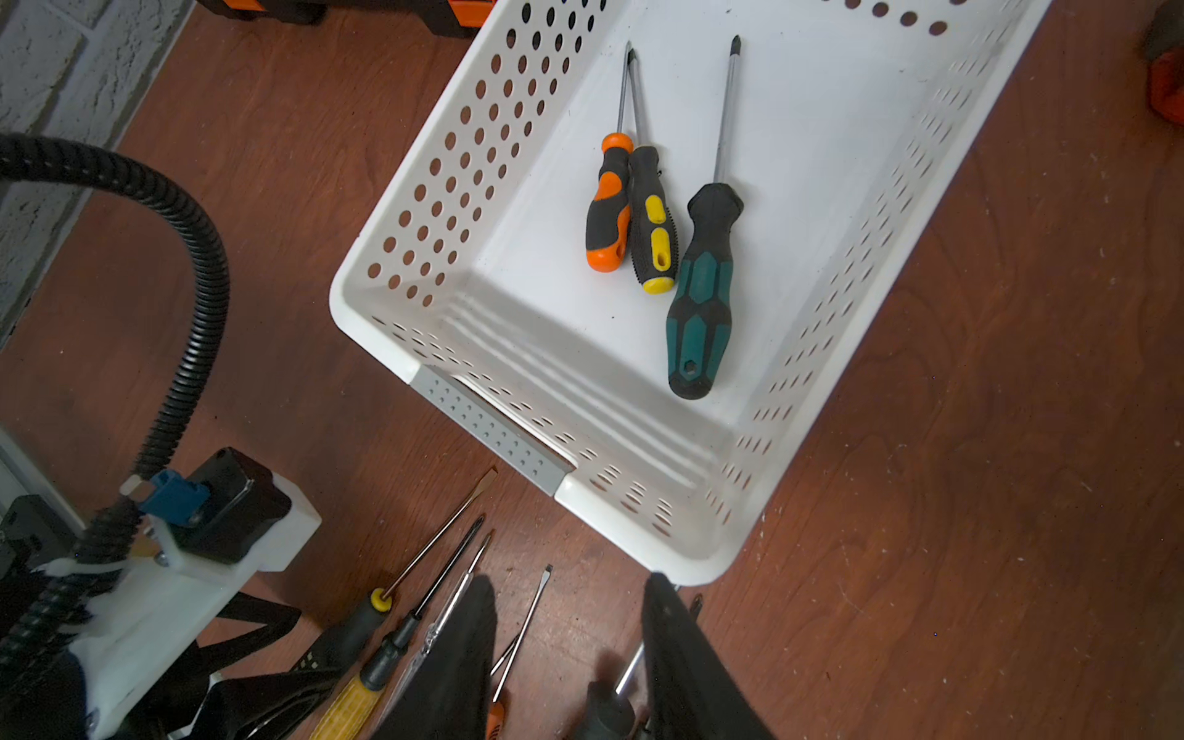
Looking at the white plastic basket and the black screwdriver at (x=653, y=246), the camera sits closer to the black screwdriver.
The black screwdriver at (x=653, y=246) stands 0.029 m high.
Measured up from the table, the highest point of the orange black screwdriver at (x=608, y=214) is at 0.027 m.
